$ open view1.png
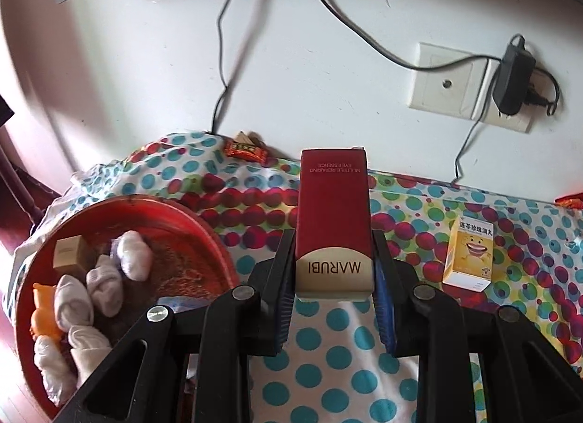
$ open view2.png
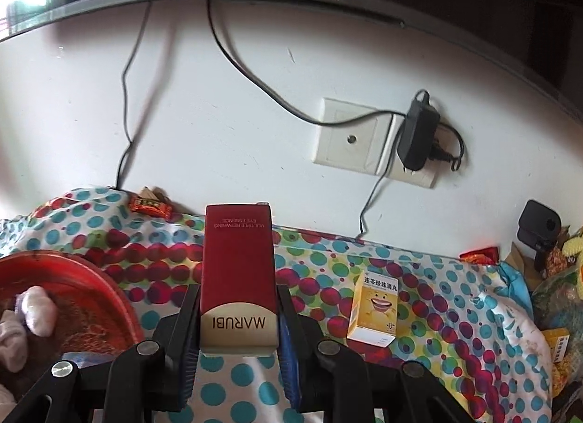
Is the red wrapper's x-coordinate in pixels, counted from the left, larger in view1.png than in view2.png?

Yes.

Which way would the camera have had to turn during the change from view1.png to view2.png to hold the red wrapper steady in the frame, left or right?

Left.

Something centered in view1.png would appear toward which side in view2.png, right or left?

Left.

